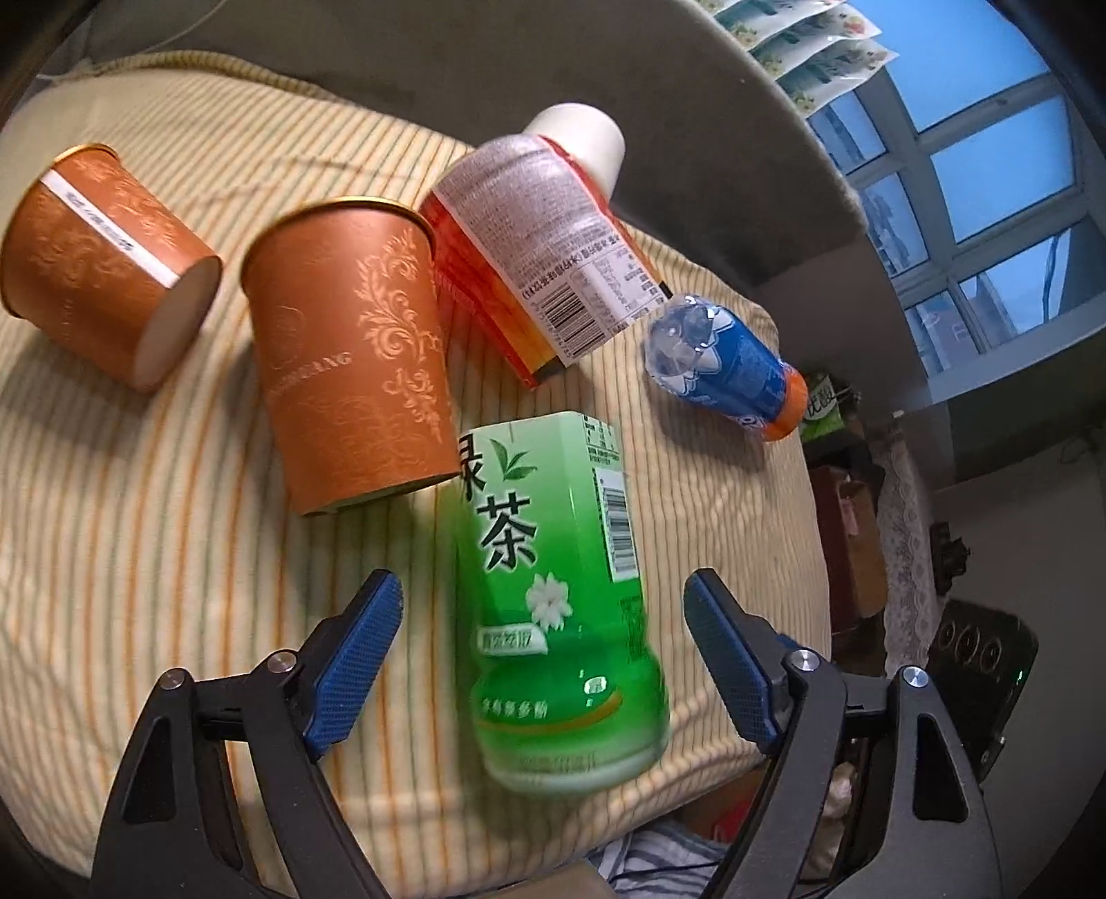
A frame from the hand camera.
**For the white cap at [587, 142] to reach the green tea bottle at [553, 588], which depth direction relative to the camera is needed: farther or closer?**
closer

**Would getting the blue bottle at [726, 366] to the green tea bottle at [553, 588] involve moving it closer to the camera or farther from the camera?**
closer

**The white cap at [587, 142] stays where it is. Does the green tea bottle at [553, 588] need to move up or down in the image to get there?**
up

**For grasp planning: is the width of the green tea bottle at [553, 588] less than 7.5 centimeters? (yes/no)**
yes

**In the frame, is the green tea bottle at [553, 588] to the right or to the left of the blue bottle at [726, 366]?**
left

